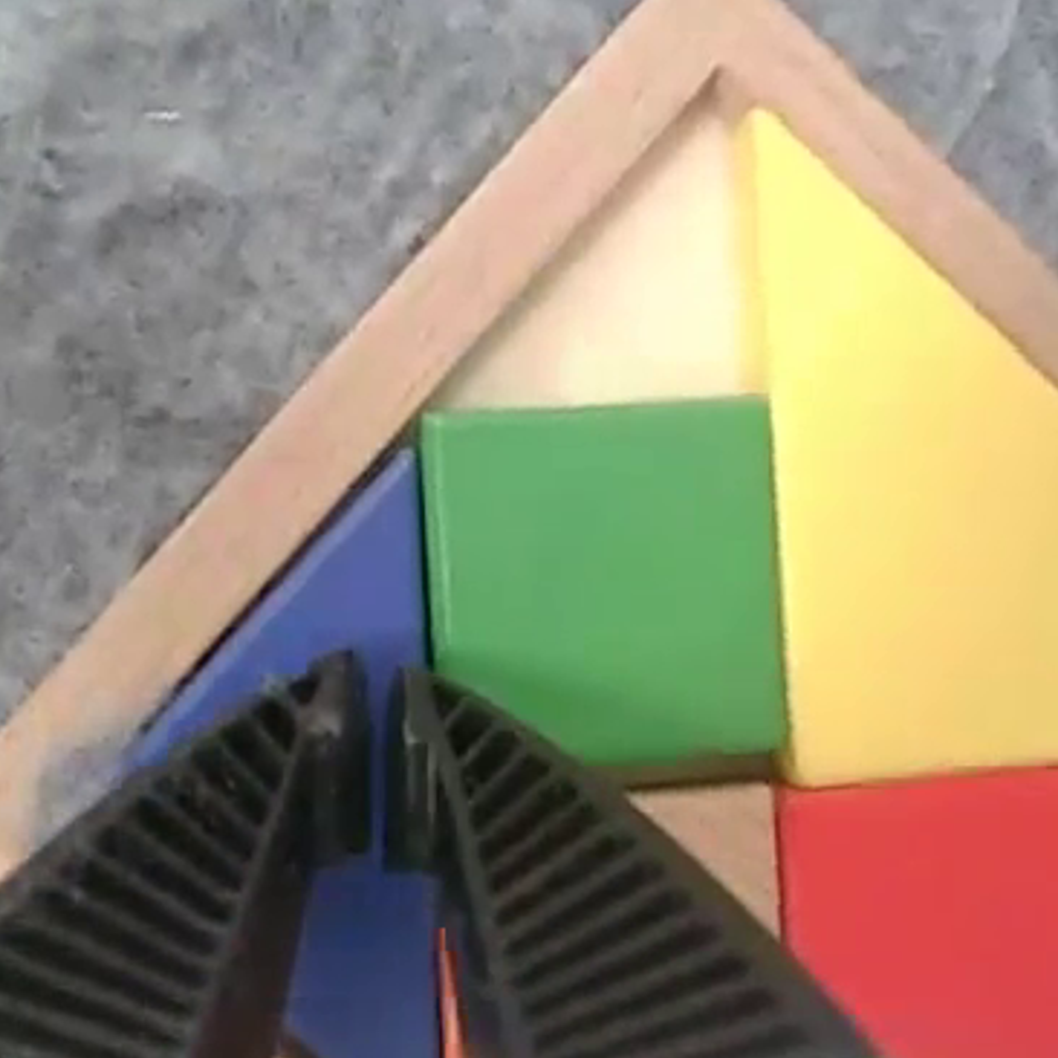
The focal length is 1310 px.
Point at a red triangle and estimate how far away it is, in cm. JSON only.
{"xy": [1013, 923], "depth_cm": 14.0}
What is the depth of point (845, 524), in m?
0.14
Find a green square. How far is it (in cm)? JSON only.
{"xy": [602, 539], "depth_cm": 13.6}
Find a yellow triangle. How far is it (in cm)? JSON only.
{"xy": [1007, 602], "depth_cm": 14.2}
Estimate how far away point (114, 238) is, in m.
0.14
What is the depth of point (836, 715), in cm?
13.8
